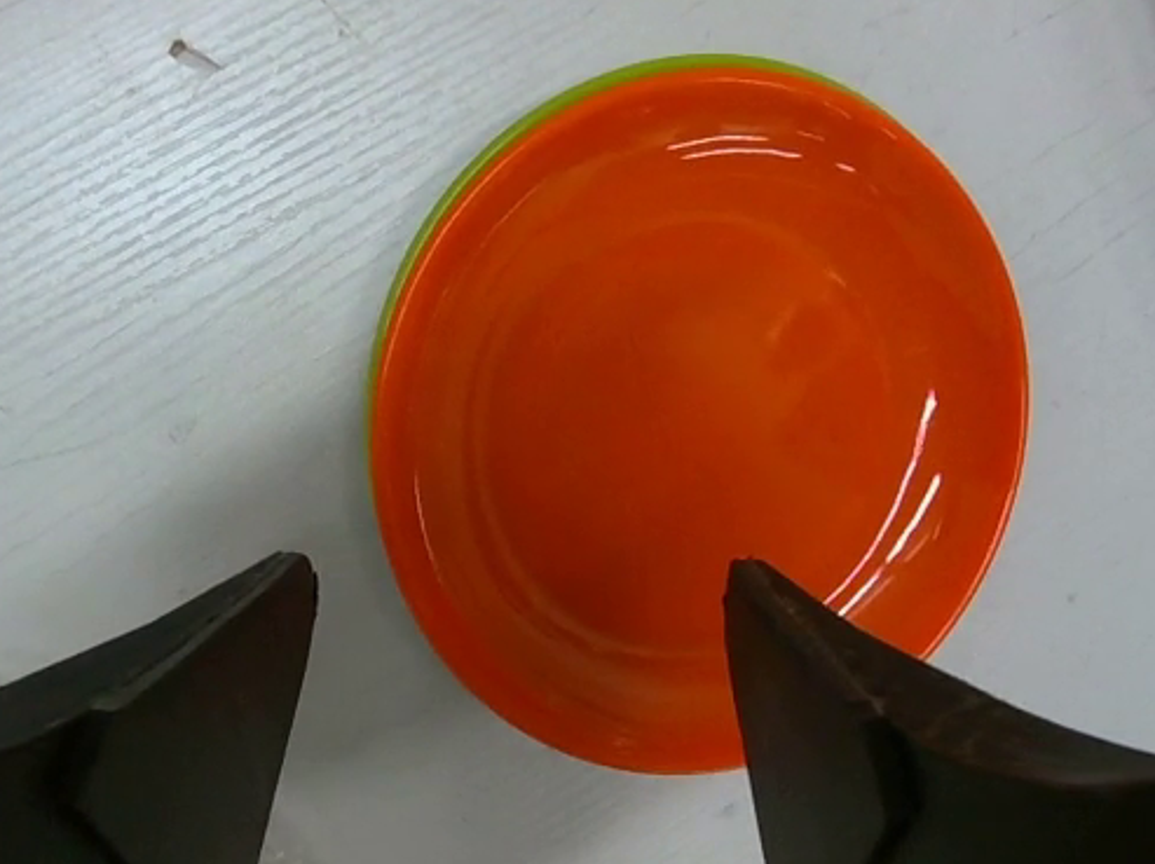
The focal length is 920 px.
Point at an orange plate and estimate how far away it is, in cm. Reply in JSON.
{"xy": [701, 319], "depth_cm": 20.9}
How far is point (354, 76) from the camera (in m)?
0.190
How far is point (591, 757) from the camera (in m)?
0.204
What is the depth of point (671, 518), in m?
0.217
